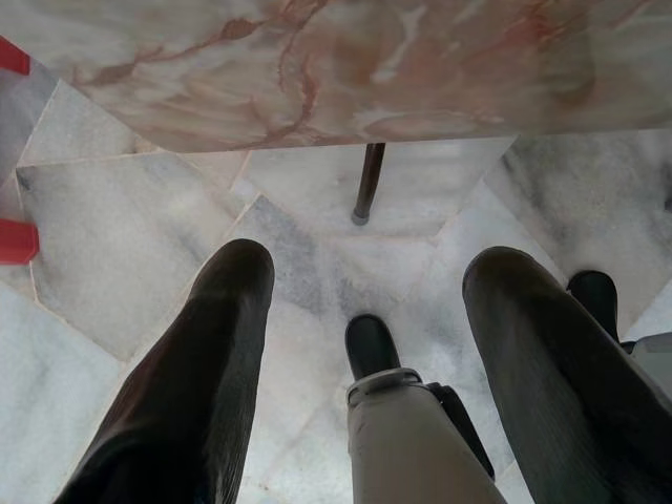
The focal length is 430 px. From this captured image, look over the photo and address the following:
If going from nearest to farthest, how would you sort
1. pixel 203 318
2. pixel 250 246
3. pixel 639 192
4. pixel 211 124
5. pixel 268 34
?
pixel 203 318
pixel 250 246
pixel 268 34
pixel 211 124
pixel 639 192

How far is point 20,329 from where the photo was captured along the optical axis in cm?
65.9

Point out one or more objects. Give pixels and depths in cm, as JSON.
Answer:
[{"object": "marble tile floor", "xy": [137, 230], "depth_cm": 65.5}]

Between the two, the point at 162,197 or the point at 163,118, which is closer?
the point at 163,118

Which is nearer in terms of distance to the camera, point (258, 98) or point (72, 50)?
point (72, 50)

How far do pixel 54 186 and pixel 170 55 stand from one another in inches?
22.78

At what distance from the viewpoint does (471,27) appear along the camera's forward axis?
0.197 meters

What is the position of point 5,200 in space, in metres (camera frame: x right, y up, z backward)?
(-0.521, 0.080, -0.661)

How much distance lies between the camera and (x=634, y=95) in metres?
0.286

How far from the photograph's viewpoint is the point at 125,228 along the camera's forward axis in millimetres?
656

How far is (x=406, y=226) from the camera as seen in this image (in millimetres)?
644

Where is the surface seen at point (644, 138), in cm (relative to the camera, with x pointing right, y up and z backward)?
(46.2, 17.1, -63.8)

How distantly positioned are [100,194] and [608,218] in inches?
30.68

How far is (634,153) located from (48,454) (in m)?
1.011

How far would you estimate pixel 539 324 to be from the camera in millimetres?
73

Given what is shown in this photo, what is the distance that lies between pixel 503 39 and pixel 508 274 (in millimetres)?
168

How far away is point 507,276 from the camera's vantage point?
0.290 feet

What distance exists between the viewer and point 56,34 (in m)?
0.186
